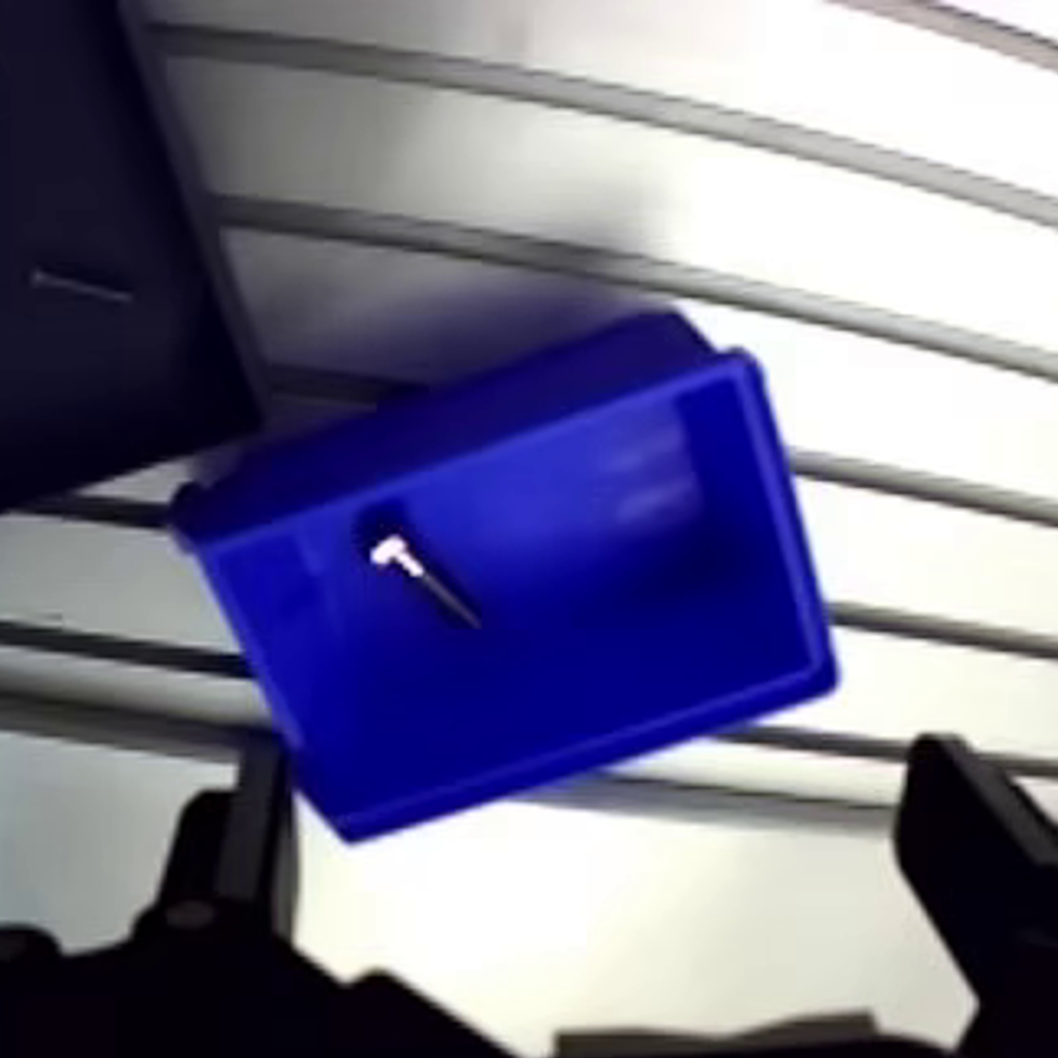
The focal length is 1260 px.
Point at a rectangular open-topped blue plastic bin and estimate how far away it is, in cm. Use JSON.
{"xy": [578, 476], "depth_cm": 38.9}
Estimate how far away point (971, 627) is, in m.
0.41
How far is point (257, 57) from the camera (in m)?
0.34
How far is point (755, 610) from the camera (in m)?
0.37
